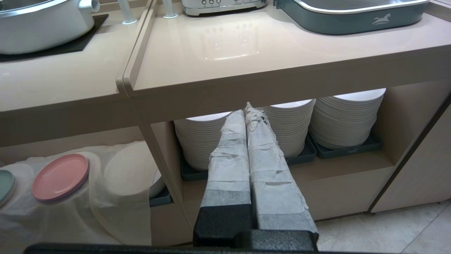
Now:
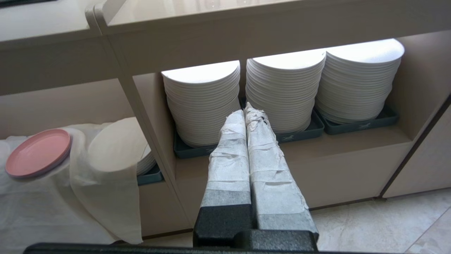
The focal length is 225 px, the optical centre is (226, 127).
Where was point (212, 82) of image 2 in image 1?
[218, 119]
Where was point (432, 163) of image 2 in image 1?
[414, 183]
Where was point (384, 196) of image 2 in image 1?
[372, 211]
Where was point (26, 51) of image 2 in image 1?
[67, 110]
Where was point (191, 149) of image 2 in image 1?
[197, 173]
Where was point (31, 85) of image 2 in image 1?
[67, 134]
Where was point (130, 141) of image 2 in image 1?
[142, 166]
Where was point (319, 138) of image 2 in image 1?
[311, 162]
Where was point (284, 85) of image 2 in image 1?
[280, 120]
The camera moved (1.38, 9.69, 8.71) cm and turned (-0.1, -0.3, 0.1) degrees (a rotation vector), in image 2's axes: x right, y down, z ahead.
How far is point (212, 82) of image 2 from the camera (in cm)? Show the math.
In image 1: (218, 119)
Lens distortion: small
Without the rotation = (218, 119) rotated by (0.1, 0.3, -0.1) degrees = (219, 119)
Shift in y = 119 - 82 = 37 px
Pixels from centre = 119 - 127 = -8 px
Depth = (focal length · move down - pixels from centre · move ahead) / shift = (225 · 9.69 - (-8) · 8.71) / 37 = (2180.25 - (-69.68)) / 37 = 2249.93 / 37 = 60.8 cm
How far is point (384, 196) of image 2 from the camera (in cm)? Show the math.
In image 1: (372, 211)
Lens distortion: small
Without the rotation = (372, 211) rotated by (0.1, 0.3, -0.1) degrees = (374, 211)
Shift in y = 211 - 196 = 15 px
Pixels from centre = 211 - 127 = 84 px
Depth = (focal length · move down - pixels from centre · move ahead) / shift = (225 · 9.69 - 84 · 8.71) / 15 = (2180.25 - 731.64) / 15 = 1448.61 / 15 = 96.6 cm
